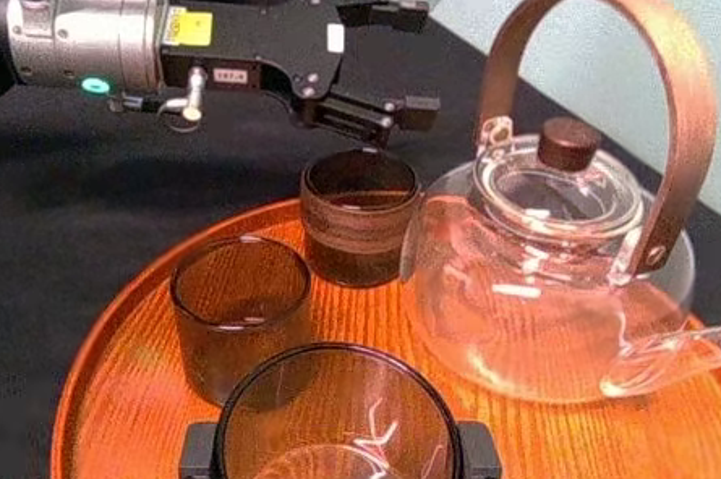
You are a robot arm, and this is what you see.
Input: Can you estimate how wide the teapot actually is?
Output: Roughly 14.0 cm
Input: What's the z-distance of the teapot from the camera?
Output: Roughly 28.5 cm
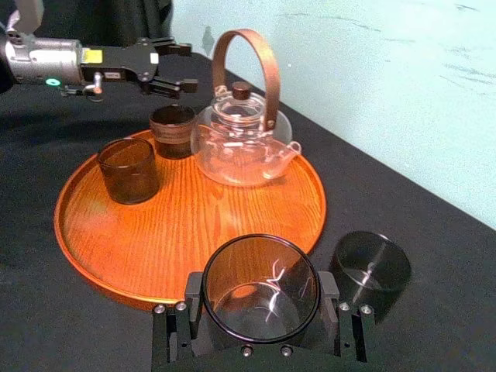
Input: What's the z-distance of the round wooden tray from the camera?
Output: Roughly 32.8 cm
